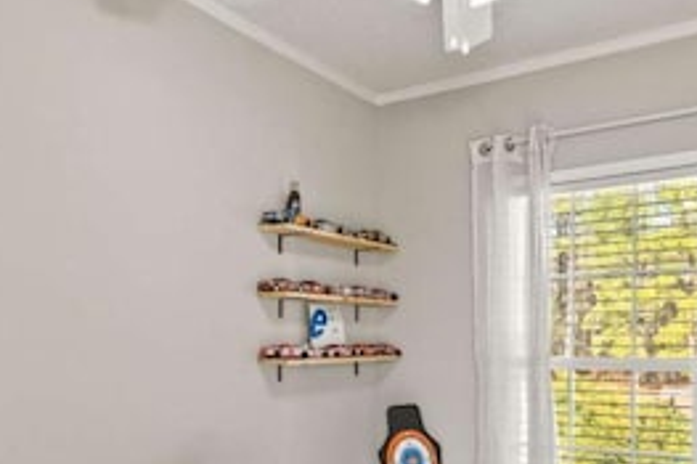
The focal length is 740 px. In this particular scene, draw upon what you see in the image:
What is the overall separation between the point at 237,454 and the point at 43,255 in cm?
114

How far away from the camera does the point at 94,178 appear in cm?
223

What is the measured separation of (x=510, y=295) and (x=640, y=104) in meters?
0.91

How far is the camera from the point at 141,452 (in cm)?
229

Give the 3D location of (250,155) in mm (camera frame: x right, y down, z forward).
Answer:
(-406, -289, 2979)

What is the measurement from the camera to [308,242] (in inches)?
130

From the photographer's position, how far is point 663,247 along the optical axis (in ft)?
10.6

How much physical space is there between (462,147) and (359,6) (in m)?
0.99

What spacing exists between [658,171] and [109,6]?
222cm

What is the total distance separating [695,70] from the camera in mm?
3262

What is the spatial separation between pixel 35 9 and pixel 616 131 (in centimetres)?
234

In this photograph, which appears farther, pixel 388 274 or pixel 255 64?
pixel 388 274

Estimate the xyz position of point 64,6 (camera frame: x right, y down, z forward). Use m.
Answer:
(-0.85, -0.66, 2.22)

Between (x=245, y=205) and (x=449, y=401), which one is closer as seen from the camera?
(x=245, y=205)

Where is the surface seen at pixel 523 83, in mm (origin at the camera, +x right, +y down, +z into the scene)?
(737, -620, 3577)

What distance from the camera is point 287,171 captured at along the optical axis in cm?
320

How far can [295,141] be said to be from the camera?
327 cm

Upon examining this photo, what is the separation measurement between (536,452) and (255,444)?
123 centimetres

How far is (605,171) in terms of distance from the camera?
3341mm

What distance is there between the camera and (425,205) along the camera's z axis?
12.2ft
